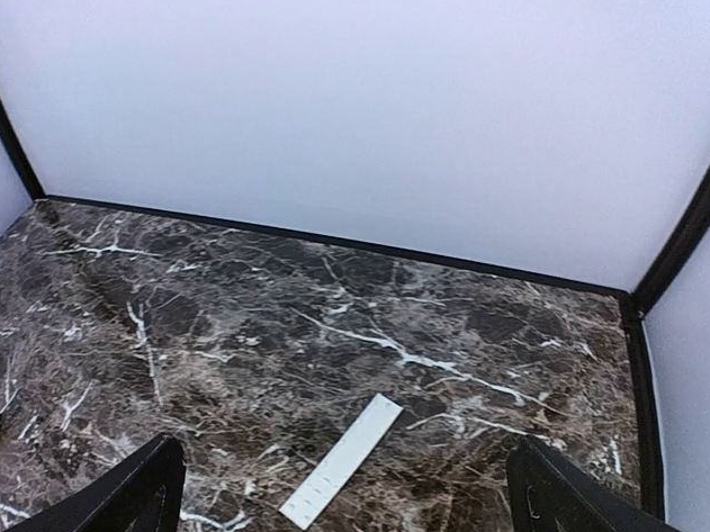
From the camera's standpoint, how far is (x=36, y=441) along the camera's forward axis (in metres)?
0.31

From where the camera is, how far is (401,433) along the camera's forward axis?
1.127 ft

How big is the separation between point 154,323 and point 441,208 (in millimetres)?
387

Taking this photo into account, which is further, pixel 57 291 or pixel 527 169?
pixel 57 291

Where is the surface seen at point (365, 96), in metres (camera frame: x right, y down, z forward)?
(0.012, -0.187, 0.398)

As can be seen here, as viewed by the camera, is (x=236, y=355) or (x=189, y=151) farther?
(x=189, y=151)

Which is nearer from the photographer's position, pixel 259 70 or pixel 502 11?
pixel 502 11

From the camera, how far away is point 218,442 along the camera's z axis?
0.33 meters

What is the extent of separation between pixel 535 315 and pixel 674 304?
0.21 meters

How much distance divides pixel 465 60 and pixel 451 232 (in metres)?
0.22

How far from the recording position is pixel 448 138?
408mm

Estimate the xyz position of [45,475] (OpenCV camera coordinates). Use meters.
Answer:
(-0.336, 0.229, 0.282)

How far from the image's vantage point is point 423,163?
43.9cm

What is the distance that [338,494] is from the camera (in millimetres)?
303

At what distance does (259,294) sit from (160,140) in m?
0.29

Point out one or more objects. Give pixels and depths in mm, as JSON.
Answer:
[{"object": "flat white cover strip", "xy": [343, 459], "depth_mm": 324}]

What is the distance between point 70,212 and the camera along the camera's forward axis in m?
0.60

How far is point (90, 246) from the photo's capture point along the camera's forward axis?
0.53 meters
